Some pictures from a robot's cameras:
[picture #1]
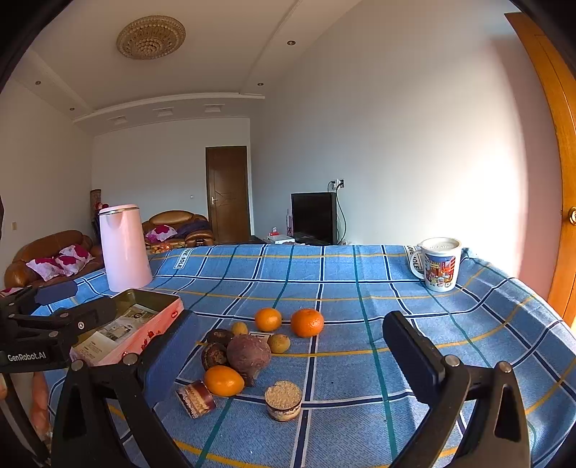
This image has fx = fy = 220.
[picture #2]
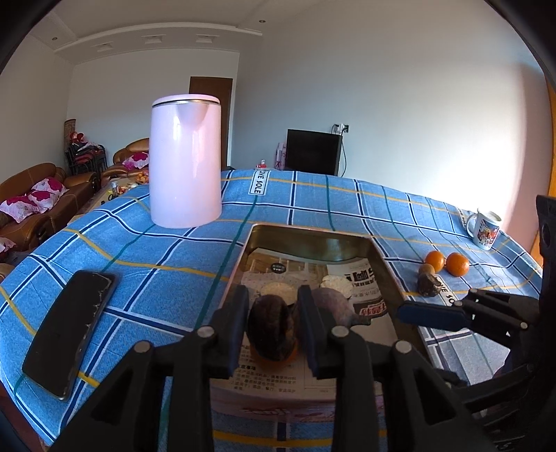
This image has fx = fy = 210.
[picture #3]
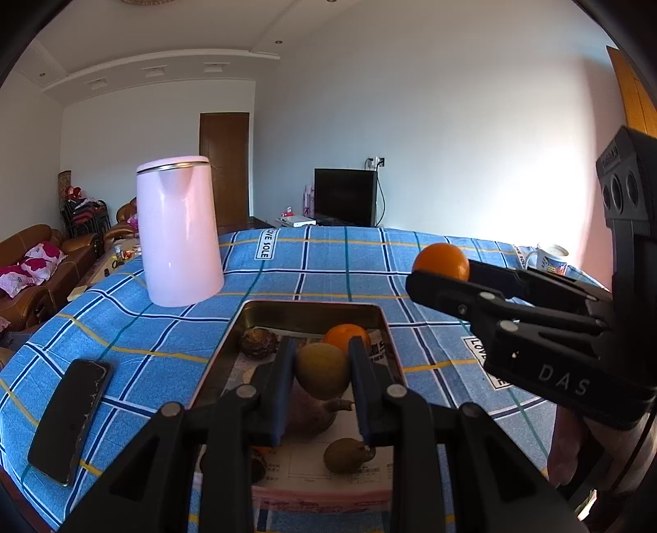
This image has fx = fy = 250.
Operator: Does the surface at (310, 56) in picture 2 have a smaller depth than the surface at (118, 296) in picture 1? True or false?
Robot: False
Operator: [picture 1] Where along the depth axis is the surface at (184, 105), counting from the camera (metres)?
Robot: 3.02
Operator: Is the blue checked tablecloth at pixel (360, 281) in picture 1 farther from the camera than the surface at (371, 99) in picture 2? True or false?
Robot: False
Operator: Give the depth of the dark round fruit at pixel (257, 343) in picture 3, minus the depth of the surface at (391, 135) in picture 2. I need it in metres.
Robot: -1.01
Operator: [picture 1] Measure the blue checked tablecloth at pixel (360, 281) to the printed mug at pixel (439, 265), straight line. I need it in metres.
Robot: 0.18
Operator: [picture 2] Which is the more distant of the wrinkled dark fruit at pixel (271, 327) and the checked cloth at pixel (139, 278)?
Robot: checked cloth
